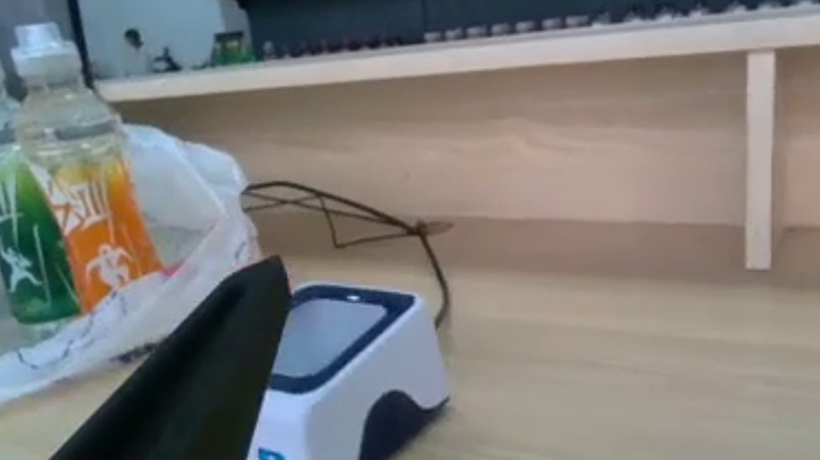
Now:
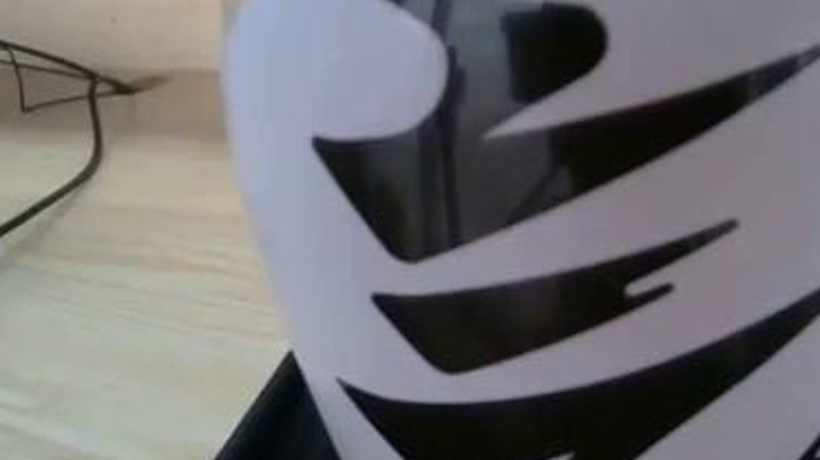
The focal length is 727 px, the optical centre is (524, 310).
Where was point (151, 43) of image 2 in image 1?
[441, 195]
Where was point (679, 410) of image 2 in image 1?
out of view
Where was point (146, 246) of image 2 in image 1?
[555, 351]
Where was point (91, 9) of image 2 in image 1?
[393, 168]
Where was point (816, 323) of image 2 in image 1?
out of view
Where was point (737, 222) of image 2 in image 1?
out of view
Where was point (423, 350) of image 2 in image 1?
out of view
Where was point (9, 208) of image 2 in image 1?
hidden
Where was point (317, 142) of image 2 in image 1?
out of view
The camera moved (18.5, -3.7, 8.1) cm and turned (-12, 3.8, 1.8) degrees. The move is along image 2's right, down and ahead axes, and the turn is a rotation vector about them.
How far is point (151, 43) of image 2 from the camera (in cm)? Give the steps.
Same point in image 1: (441, 195)
Lens distortion: small
Corrected for the turn = (441, 195) rotated by (12, -3.8, -1.8) degrees = (379, 33)
Disparity in x = 379 - 151 = 228 px
Pixels from centre = 379 - 524 = -145 px
Depth = (focal length * move right - pixels from centre * move ahead) / disparity = (727 * 18.5 - (-145) * 8.1) / 228 = (13449.5 - (-1174.5)) / 228 = 14624 / 228 = 64.1 cm
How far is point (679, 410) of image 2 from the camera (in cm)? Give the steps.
Same point in image 1: out of view, so can't triangulate
Depth by eye ~ 6.3 cm
